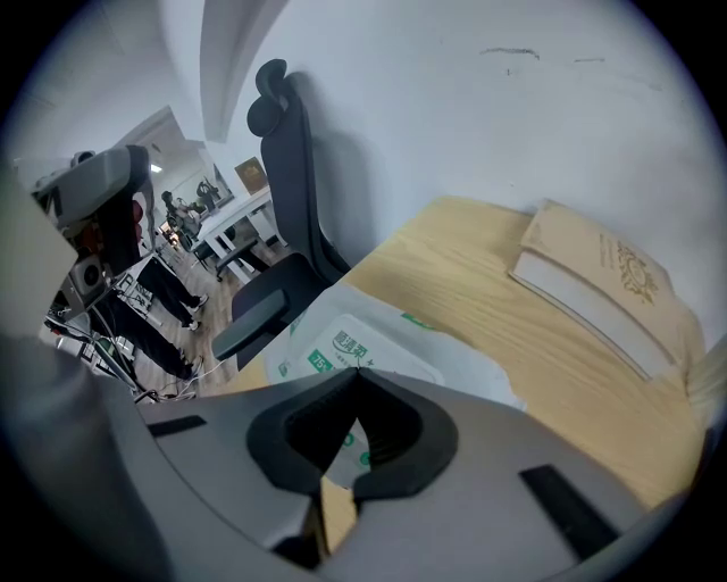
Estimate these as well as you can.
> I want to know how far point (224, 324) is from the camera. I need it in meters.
1.427 meters
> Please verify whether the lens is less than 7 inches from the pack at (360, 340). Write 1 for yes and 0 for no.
1
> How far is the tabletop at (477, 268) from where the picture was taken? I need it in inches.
7.3 inches
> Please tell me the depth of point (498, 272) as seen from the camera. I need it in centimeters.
17.3 centimeters
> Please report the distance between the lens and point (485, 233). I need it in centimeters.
21.7 centimeters
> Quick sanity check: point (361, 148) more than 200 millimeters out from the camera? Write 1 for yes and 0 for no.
1
